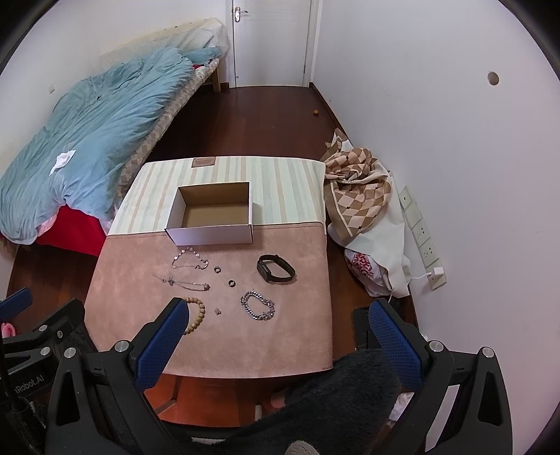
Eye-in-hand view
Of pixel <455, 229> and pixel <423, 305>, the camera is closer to pixel <455, 229>.
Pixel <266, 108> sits 1729 mm from the camera.
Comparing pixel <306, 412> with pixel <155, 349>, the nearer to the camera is pixel <155, 349>.
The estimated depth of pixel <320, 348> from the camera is 358 mm.
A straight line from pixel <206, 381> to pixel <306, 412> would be 554 mm long.
